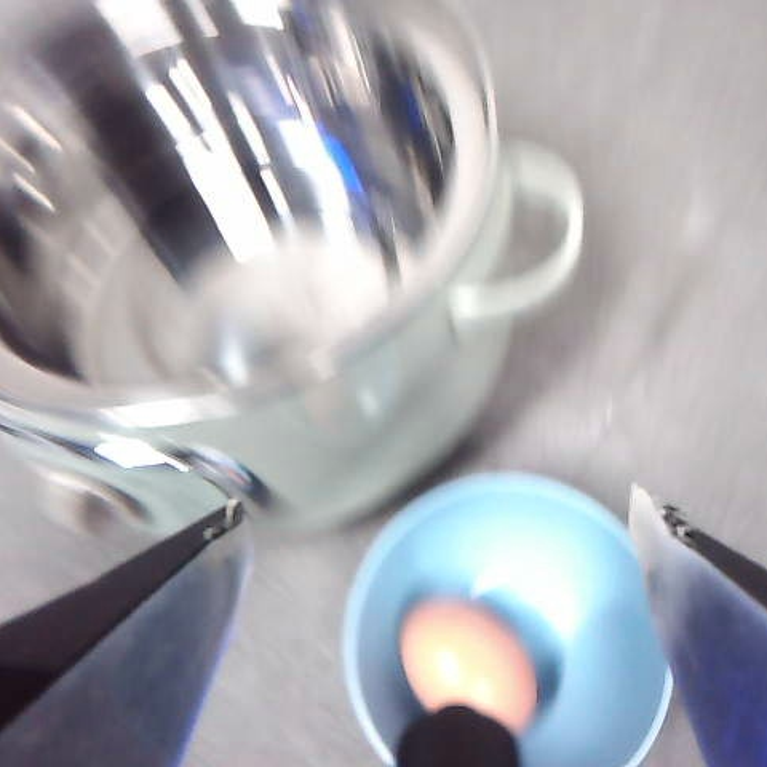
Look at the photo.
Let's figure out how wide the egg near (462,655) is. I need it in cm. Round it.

4 centimetres or so.

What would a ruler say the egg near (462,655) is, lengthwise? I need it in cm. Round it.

Looks like 6 centimetres.

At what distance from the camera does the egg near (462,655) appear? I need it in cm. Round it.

Approximately 28 centimetres.

